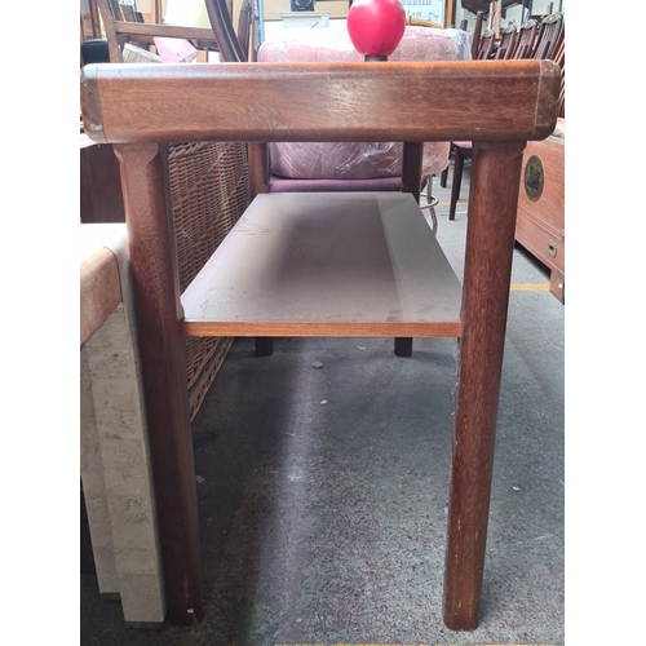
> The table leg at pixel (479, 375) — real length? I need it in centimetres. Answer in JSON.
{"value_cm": 58.3}
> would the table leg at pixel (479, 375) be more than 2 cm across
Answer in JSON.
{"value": true}
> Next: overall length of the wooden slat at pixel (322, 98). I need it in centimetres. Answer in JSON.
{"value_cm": 50.3}
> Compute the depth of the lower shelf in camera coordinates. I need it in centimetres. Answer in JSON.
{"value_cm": 130.1}
